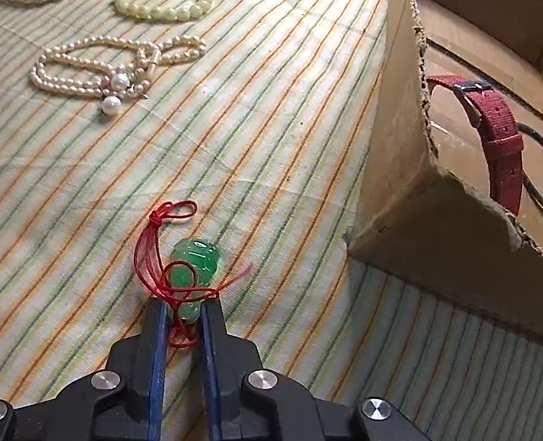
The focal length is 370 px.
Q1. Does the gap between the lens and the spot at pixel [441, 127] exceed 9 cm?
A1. yep

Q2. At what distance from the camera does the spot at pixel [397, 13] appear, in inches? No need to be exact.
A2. 7

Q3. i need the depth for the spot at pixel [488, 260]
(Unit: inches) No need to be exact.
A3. 4

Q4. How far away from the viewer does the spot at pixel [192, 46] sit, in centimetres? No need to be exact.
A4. 17

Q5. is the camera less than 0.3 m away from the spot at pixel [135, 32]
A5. yep

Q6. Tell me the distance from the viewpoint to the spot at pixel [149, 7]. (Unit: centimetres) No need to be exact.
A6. 18

